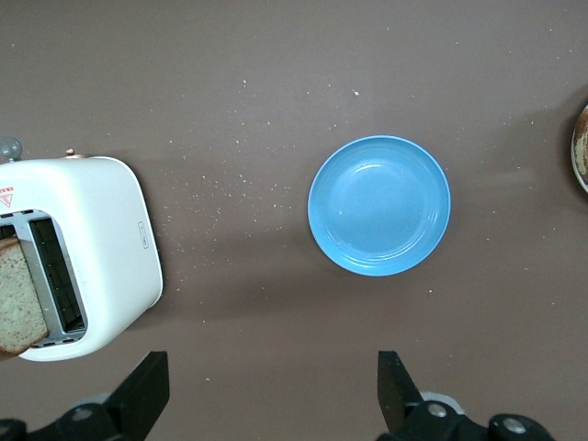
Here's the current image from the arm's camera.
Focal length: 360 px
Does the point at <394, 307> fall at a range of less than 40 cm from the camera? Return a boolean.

False

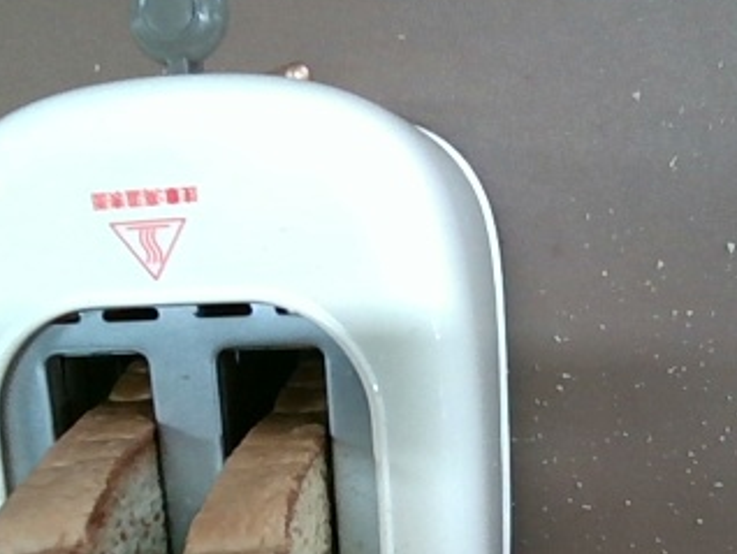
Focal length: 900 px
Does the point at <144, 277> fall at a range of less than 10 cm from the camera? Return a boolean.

False

